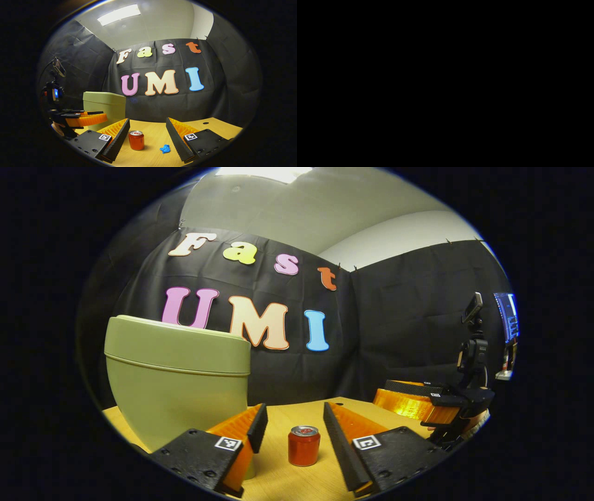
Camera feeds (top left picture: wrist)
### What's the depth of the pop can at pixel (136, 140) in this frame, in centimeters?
20.3 centimeters

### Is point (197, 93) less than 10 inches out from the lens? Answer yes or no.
no

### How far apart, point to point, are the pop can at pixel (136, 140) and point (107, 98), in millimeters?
224 millimeters

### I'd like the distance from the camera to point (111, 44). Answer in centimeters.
177.2 centimeters

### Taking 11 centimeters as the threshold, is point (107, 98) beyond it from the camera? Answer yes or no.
yes

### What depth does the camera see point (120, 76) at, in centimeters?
106.4 centimeters

